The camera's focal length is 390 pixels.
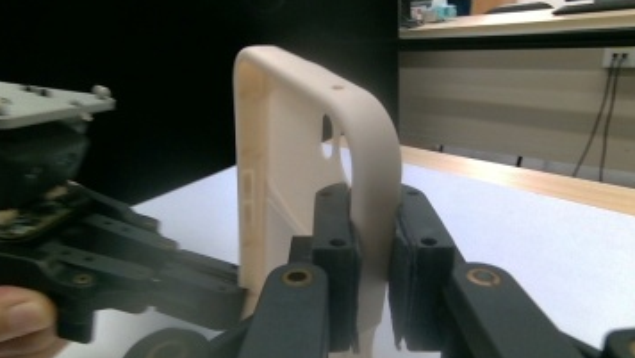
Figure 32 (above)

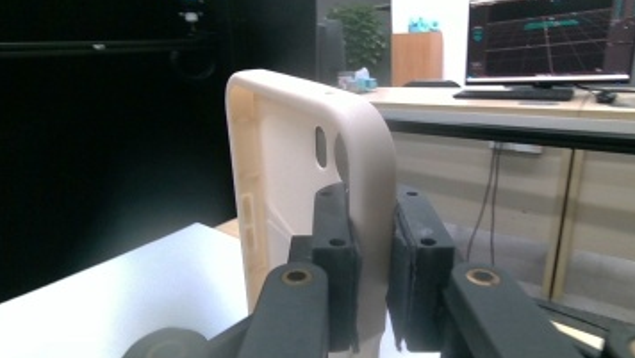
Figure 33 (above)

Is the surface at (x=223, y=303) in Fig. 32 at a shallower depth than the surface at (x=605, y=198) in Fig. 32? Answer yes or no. Yes
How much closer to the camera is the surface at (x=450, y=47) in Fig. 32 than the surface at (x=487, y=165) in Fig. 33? 22.6 cm
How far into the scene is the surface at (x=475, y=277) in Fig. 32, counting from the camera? Around 6.9 cm
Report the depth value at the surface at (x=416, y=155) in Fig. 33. Around 159.1 cm
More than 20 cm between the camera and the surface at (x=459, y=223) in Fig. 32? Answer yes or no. Yes
